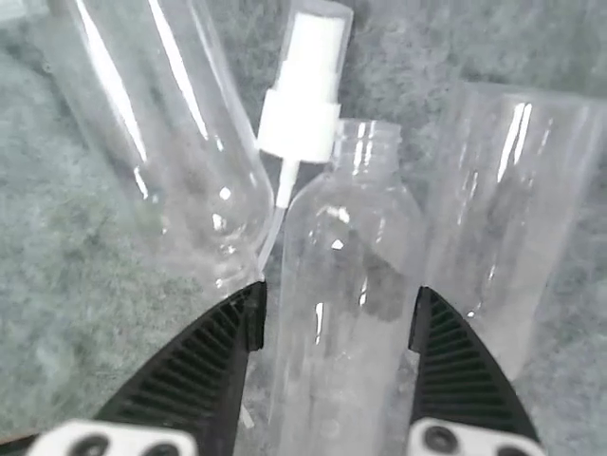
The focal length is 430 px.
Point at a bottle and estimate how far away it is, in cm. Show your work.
Position in the image: (139, 70)
Endpoints: (105, 155), (241, 106)
Apparent size = sqrt((241 - 105)^2 + (155 - 106)^2) = 145 px
Real size: about 4.8 cm
Depth = focal length * real size / apparent size = 430 * 4.8 / 145 = 14.2 cm
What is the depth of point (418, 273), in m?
0.165
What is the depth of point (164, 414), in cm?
8.4
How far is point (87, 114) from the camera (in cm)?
13.8
